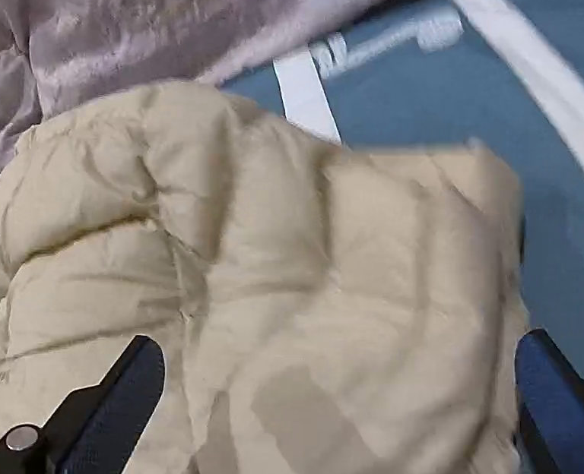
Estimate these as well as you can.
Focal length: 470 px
What is the true 3D distance from point (148, 7) to point (284, 7)?
Answer: 9.1 cm
Please identify which of point (125, 201) and point (414, 32) is nearest the camera.
Answer: point (125, 201)
Give me the range from the camera to point (384, 7).
Answer: 27.7 cm
